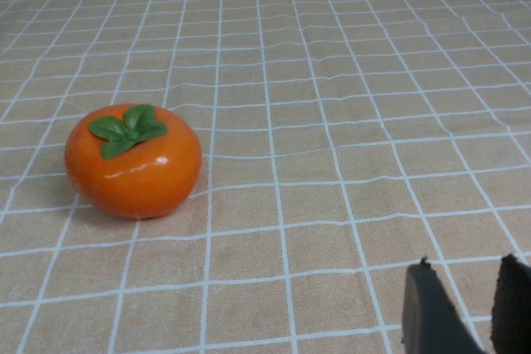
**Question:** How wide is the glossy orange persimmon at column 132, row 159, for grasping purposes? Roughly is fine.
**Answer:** 8 centimeters

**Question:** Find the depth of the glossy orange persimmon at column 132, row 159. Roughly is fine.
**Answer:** 28 centimeters

